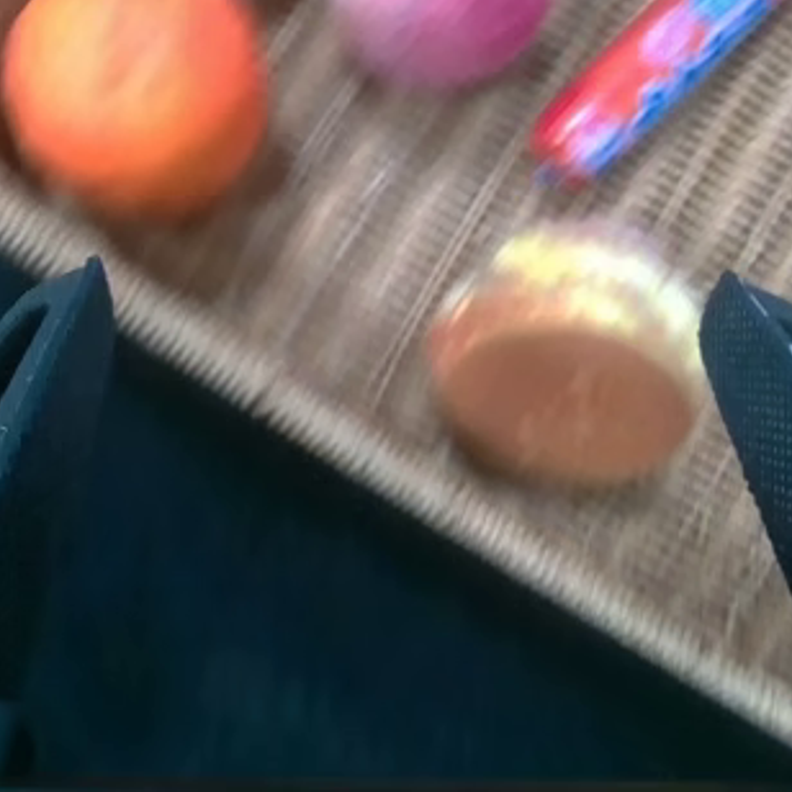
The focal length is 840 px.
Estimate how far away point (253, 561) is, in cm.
27.4
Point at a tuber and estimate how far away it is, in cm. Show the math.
Pixel: (572, 381)
Endpoints: (483, 273), (672, 462)
Size in the image = sqrt((672 - 483)^2 + (462 - 273)^2) = 267 px
True size: about 7.5 cm
Distance = focal length * true size / size in the image = 840 * 7.5 / 267 = 23.6 cm
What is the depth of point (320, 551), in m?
0.274
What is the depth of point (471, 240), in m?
0.285
